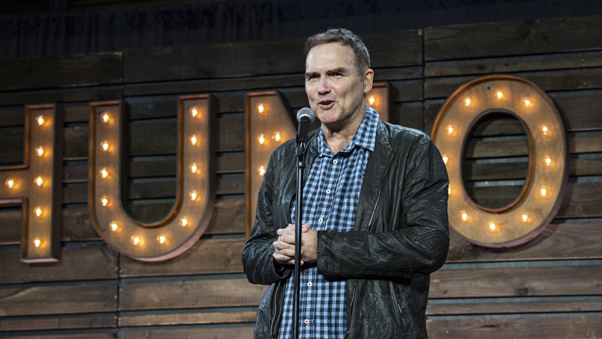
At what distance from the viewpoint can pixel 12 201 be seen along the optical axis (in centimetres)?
1010

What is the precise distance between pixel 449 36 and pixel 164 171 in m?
2.26

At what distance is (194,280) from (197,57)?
1645 millimetres

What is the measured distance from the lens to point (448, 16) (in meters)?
9.69

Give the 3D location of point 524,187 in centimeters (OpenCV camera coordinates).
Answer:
(143, 11, 890)

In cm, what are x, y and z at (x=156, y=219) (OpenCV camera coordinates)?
(-104, 36, 996)

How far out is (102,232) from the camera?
9.66m

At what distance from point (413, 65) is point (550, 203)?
4.80 ft

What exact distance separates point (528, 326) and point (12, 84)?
14.3ft

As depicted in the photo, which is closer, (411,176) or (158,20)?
(411,176)

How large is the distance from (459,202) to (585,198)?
2.62 ft

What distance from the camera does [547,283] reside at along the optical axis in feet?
28.8

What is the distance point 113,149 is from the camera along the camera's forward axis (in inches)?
392

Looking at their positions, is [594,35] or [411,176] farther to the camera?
[594,35]

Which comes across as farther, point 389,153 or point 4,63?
point 4,63

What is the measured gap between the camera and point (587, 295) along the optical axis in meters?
8.73

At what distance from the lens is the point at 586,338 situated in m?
8.60

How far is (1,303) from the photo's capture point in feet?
33.0

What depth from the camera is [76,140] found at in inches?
404

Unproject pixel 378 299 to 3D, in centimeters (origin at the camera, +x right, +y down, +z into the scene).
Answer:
(23, 39, 420)

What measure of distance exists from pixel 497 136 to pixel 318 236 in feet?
17.3
